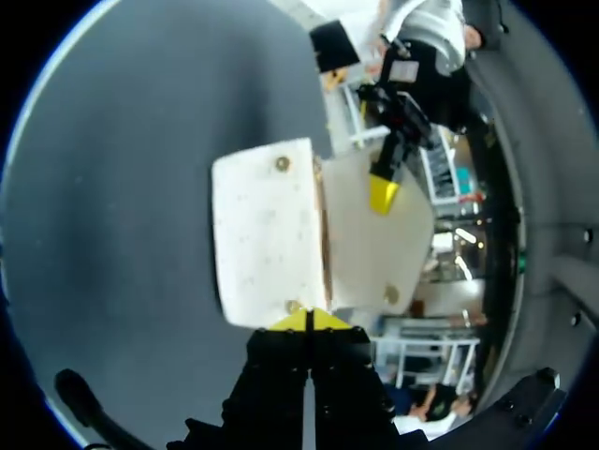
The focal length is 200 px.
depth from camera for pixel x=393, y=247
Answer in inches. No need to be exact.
8

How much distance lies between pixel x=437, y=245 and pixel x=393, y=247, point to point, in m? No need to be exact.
4.03

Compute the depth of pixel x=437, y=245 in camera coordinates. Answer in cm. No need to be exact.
338

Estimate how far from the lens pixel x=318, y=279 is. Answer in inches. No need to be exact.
7

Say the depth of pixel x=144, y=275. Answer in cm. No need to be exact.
15

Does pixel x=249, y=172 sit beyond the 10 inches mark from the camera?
no

